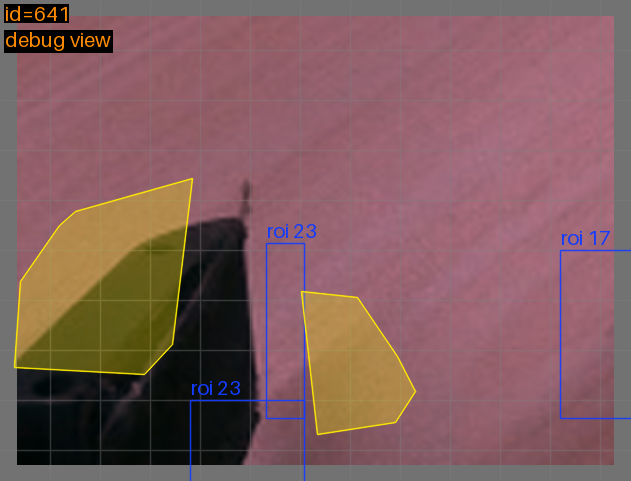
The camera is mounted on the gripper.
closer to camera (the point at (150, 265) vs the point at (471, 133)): The point at (150, 265)
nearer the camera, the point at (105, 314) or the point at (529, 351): The point at (105, 314)
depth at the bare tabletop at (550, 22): 140 millimetres
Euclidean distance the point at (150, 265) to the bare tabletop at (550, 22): 83 millimetres
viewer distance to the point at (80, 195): 139 millimetres
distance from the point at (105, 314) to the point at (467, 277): 60 millimetres
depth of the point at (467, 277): 126 millimetres
